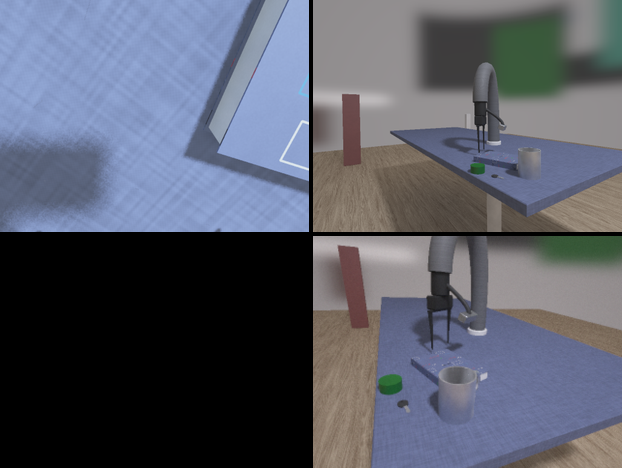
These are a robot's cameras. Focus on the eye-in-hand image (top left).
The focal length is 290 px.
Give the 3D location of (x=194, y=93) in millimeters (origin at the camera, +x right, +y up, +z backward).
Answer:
(17, 9, -123)

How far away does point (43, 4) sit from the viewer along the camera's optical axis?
0.353 feet

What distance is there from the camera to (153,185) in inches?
5.37

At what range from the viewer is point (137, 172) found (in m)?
0.134

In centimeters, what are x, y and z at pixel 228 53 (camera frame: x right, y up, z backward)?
(2.9, 2.5, -11.9)

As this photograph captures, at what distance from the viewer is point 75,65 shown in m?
0.116

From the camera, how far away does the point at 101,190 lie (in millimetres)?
135

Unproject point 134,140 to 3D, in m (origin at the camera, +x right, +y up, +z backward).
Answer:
(-0.009, -0.011, -0.128)

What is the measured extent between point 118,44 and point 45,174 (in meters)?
0.067

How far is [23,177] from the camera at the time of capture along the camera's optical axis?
0.130 metres

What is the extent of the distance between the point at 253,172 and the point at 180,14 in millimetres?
78

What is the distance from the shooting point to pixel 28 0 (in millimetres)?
107

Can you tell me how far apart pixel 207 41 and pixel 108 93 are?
0.044m

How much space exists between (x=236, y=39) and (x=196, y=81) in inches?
0.87

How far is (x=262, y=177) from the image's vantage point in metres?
0.139

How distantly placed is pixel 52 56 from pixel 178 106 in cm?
5.4

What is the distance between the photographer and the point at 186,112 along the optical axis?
0.412ft
